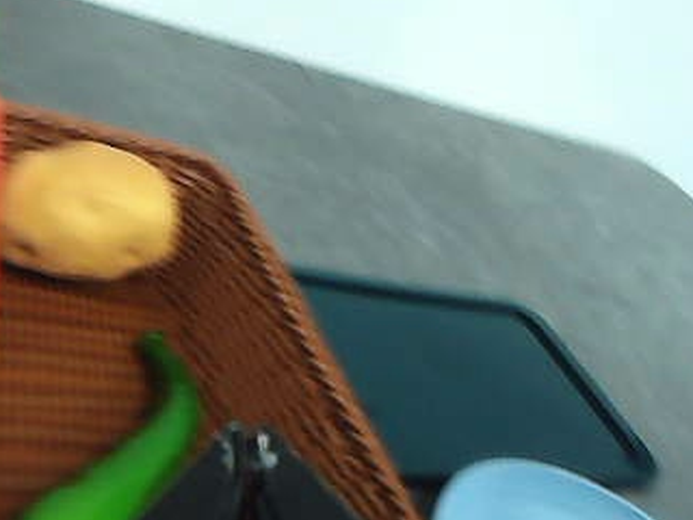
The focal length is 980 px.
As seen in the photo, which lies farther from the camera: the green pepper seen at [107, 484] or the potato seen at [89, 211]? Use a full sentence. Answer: Of the two, the green pepper seen at [107, 484] and the potato seen at [89, 211], the farther is the potato.
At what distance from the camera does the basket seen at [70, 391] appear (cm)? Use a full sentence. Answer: The basket seen at [70, 391] is at a depth of 40.6 cm.
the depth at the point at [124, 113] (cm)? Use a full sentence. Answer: Along the camera's viewing axis, the point at [124, 113] is 65.3 cm out.
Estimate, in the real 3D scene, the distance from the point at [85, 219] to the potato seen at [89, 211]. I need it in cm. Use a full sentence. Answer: The estimated distance from the potato seen at [89, 211] to the point at [85, 219] is 0.4 cm.
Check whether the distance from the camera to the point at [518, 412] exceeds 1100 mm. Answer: no
